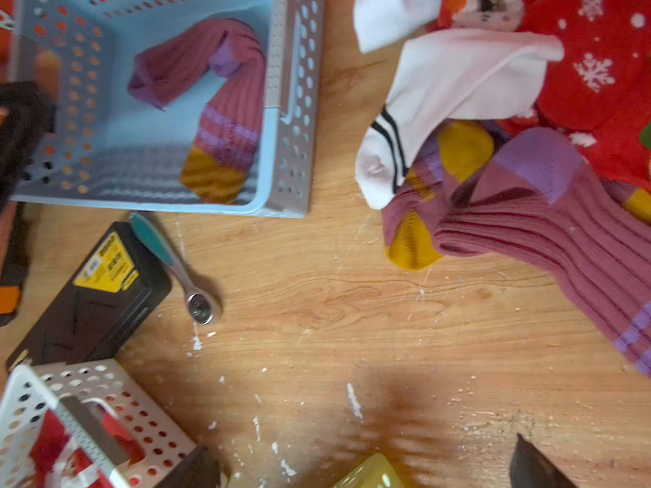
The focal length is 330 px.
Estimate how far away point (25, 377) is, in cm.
30.4
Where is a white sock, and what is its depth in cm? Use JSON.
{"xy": [469, 74], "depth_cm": 18.4}
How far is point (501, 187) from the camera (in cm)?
20.4
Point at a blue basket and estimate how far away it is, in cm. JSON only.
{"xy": [112, 156], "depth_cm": 38.3}
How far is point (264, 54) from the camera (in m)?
0.295
